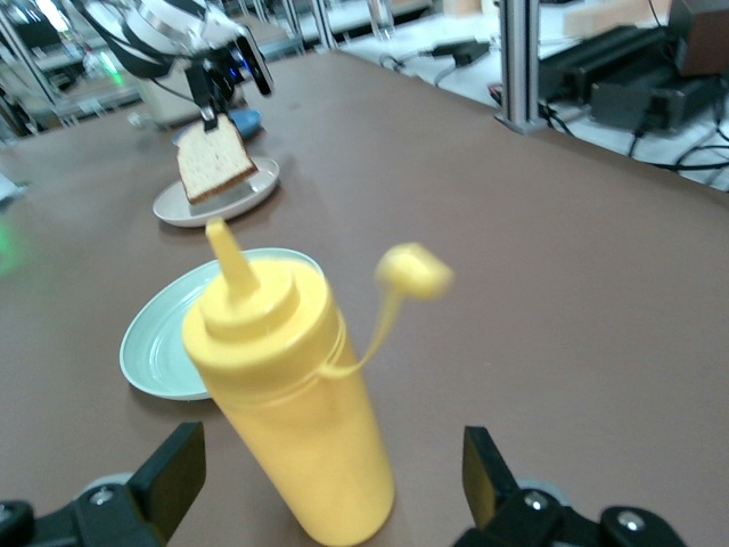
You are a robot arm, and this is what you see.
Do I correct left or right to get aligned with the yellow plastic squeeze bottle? Easy: left.
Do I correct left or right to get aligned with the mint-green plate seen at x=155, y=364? Easy: left.
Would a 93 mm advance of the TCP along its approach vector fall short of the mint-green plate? Yes
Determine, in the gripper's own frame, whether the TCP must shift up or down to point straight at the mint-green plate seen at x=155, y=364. Move the gripper down.
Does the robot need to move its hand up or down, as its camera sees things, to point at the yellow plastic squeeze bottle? Up, as the camera sees it.
